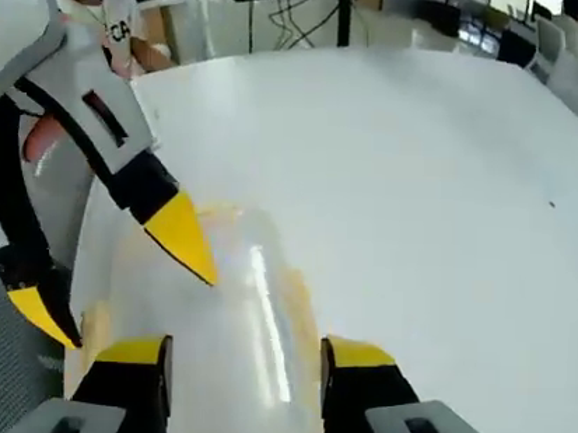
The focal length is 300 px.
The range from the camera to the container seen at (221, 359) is 19.3cm.
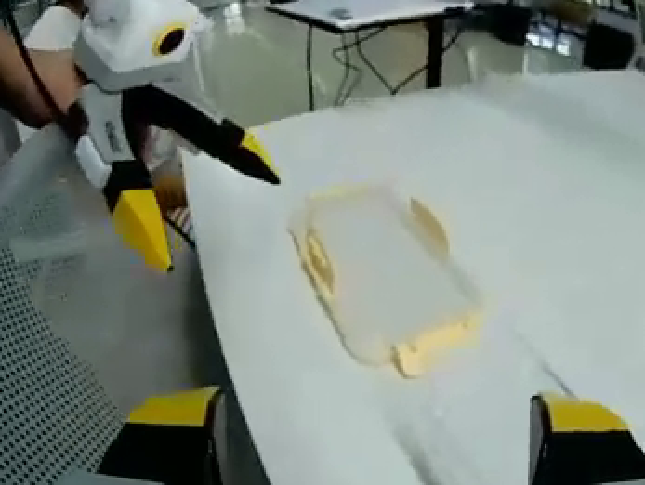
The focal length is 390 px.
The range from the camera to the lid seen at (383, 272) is 31.2cm.
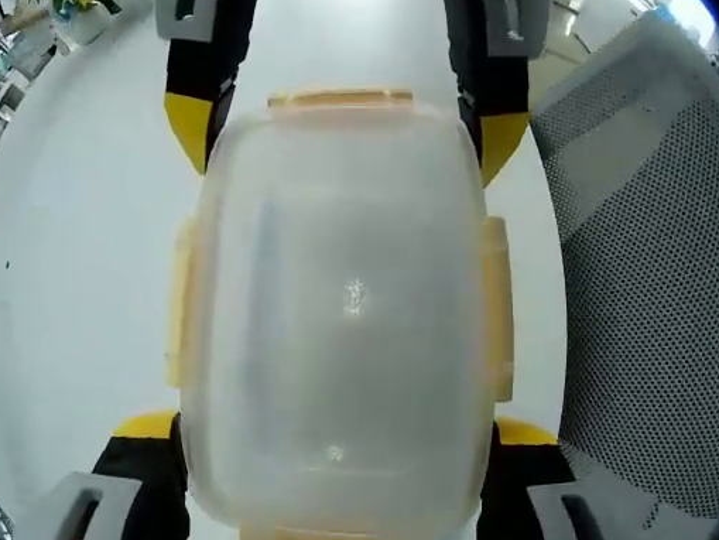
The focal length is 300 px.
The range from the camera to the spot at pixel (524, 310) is 16.0cm.
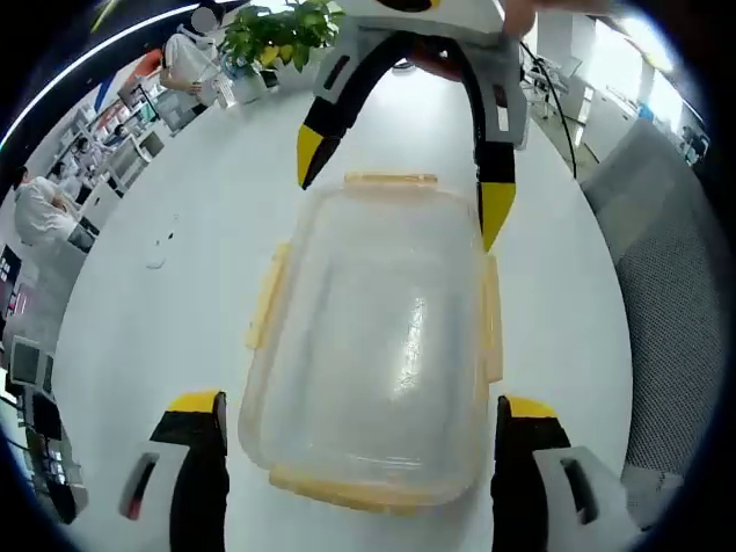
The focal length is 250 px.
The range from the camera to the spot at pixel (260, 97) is 58.6cm.
